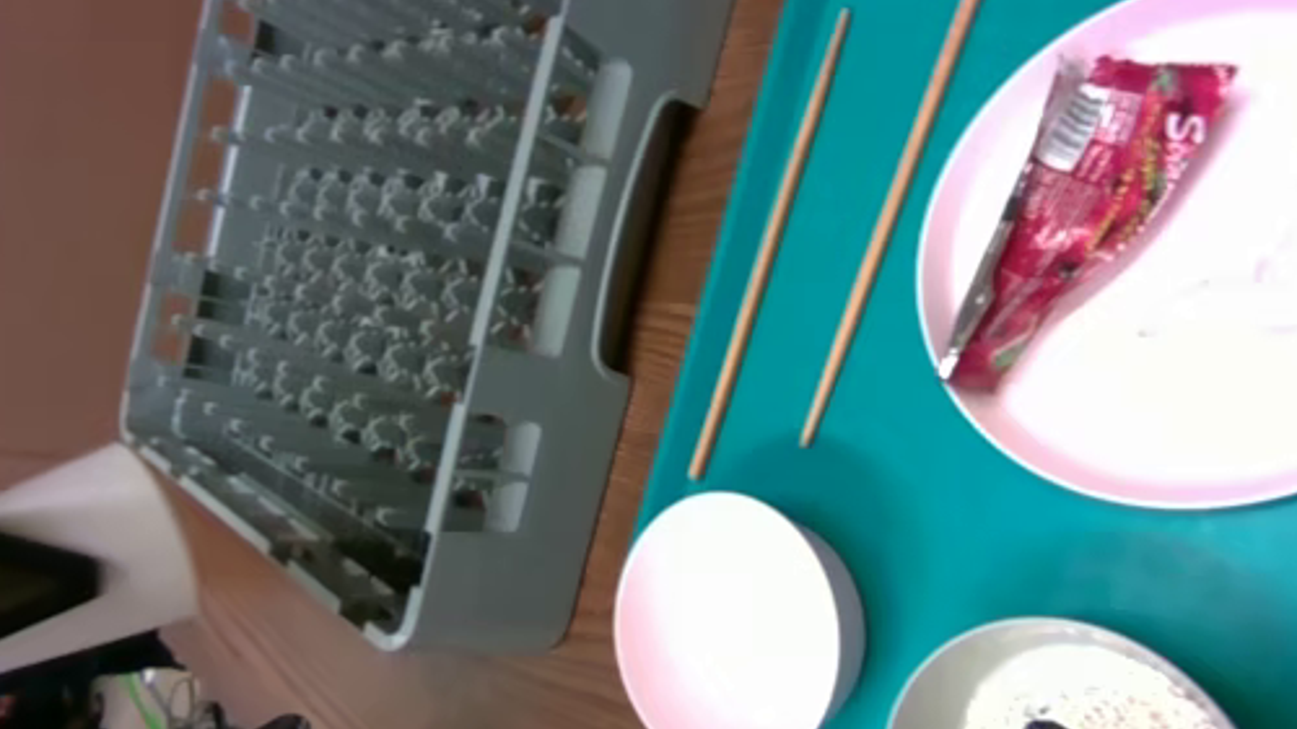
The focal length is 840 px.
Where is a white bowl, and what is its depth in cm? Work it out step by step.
Position in the image: (740, 618)
Endpoints: (638, 540), (822, 723)
Size in the image = √((822 - 638)² + (723 - 540)²) = 260 px
Actual size ≈ 11.6 cm
Distance from the camera = focal length × actual size / size in the image = 840 × 11.6 / 260 = 37.5 cm
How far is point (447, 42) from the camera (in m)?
0.53
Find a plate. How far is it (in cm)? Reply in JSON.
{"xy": [1155, 418], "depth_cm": 29.7}
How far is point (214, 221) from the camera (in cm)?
73.0
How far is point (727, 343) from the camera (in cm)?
42.9
